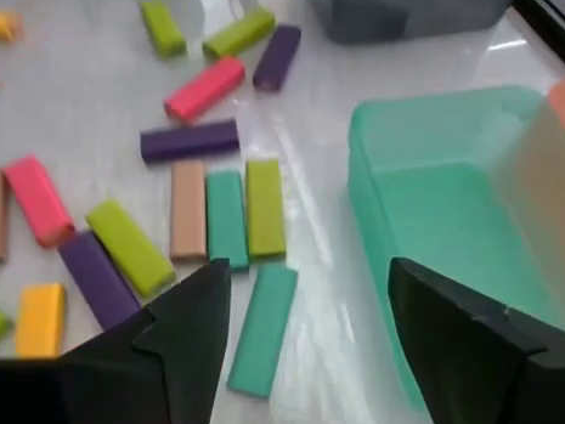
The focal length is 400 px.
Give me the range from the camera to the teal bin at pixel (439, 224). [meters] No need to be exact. 0.29
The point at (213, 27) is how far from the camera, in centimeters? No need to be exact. 40
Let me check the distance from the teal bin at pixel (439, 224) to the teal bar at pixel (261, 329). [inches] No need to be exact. 6
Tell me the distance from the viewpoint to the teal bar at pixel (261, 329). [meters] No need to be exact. 0.23
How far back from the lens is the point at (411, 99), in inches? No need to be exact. 10
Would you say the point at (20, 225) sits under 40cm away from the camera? yes
